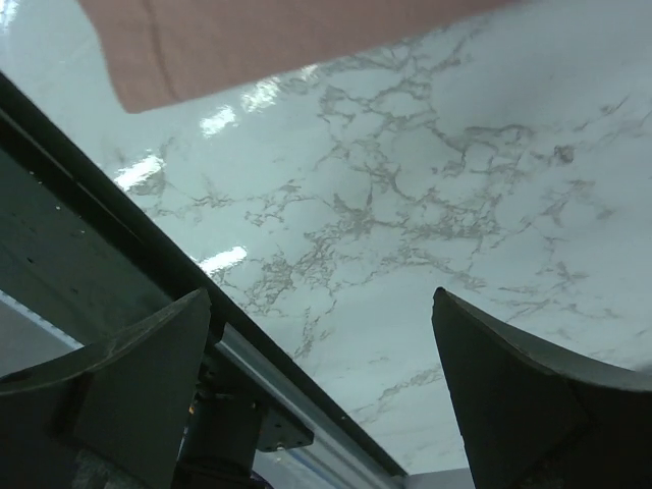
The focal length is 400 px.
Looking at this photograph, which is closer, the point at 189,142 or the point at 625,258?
the point at 189,142

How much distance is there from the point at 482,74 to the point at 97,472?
0.646 feet

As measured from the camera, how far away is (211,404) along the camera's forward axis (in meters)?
0.346

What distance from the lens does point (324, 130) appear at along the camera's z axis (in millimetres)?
203

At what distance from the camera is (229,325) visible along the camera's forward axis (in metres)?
0.339

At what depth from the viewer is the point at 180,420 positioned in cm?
12.0

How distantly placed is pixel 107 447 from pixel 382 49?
0.574 ft

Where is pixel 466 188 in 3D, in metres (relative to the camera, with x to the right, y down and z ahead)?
(0.078, -0.031, 0.218)

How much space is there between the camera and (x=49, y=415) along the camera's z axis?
0.064m

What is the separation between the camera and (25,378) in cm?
7.3

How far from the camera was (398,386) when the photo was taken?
34.9cm

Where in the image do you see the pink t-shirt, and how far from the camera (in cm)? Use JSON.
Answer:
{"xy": [265, 41], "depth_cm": 17.6}

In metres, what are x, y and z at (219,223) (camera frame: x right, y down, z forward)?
(-0.065, -0.013, 0.247)

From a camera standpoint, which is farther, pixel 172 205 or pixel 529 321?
pixel 529 321

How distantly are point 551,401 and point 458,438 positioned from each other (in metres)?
0.383

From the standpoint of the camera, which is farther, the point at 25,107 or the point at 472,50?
the point at 25,107

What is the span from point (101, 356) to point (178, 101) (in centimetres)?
14.8

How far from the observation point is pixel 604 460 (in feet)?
0.202
